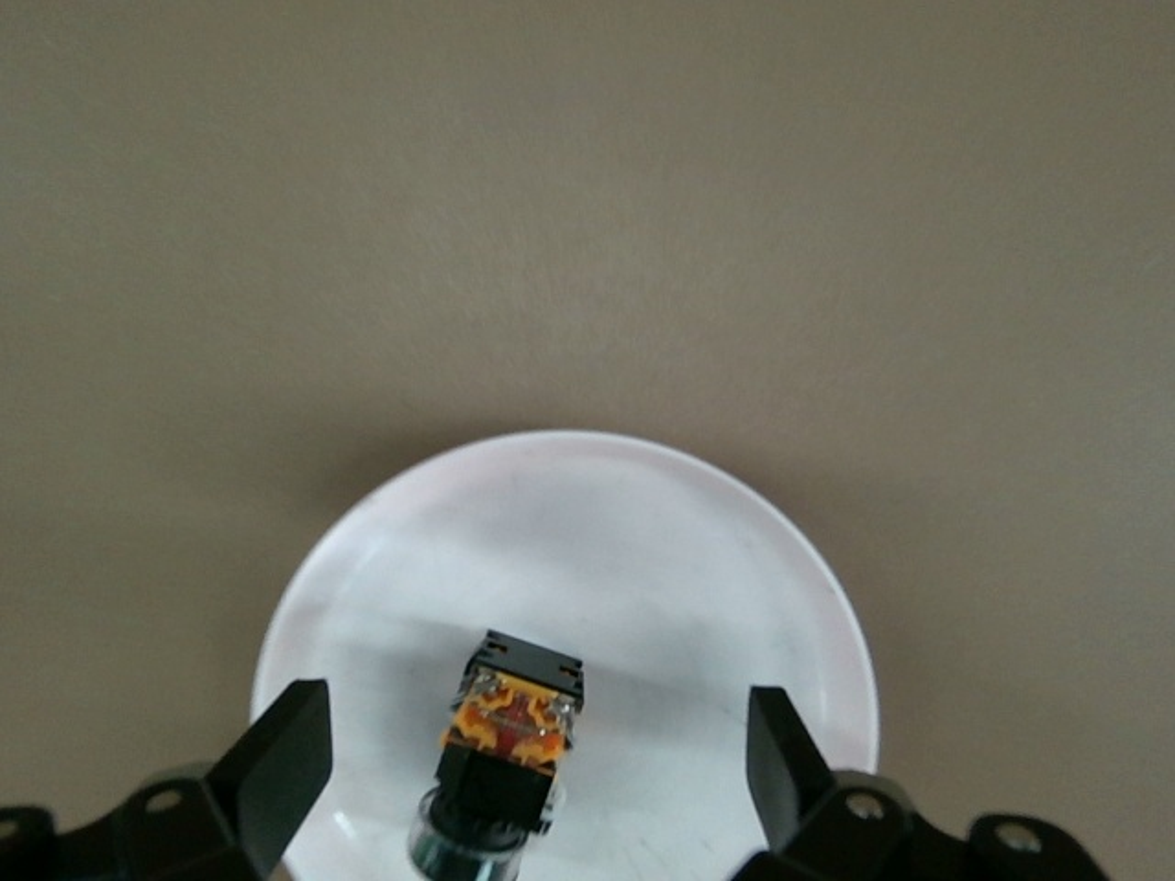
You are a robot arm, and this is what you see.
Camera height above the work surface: 8.5 in
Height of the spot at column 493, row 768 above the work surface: 1.1 in
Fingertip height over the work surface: 2.3 in
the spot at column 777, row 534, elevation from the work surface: 0.7 in
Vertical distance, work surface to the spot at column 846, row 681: 0.6 in
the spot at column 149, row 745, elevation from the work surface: 0.0 in
